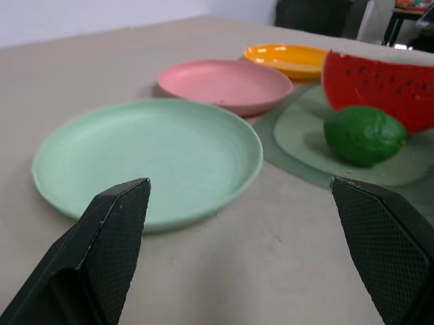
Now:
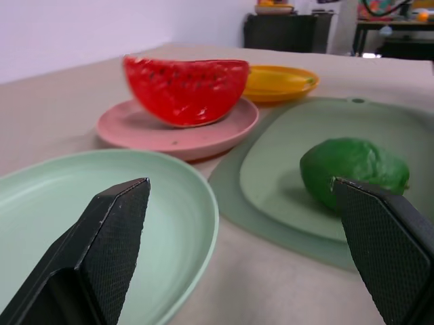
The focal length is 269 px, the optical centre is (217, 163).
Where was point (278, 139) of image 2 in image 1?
[306, 108]
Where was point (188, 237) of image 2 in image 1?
[239, 164]
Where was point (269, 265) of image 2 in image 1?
[295, 187]
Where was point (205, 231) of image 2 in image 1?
[252, 159]
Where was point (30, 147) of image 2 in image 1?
[100, 92]
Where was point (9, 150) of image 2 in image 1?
[84, 93]
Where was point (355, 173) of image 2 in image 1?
[365, 131]
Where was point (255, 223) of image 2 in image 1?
[286, 161]
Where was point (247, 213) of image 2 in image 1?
[280, 155]
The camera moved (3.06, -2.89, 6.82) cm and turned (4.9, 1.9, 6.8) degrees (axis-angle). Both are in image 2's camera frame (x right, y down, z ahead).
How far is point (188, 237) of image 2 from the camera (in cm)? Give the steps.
Same point in image 1: (239, 164)
Lens distortion: small
Without the rotation = (239, 164) rotated by (-4.9, -1.9, -6.8) degrees = (231, 185)
Disparity in y = 185 - 237 = -52 px
Pixels from centre = 185 - 163 = 22 px
Depth = (focal length * move down - pixels from centre * move ahead) / disparity = (269 * (-2.89) - 22 * 6.82) / (-52) = (-777.41 - 150.04) / (-52) = -927.45 / (-52) = 17.8 cm
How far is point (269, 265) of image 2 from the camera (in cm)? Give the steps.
Same point in image 1: (295, 187)
Lens distortion: small
Without the rotation = (295, 187) rotated by (-4.9, -1.9, -6.8) degrees = (290, 201)
Disparity in y = 201 - 265 = -64 px
Pixels from centre = 201 - 163 = 38 px
Depth = (focal length * move down - pixels from centre * move ahead) / disparity = (269 * (-2.89) - 38 * 6.82) / (-64) = (-777.41 - 259.16) / (-64) = -1036.57 / (-64) = 16.2 cm
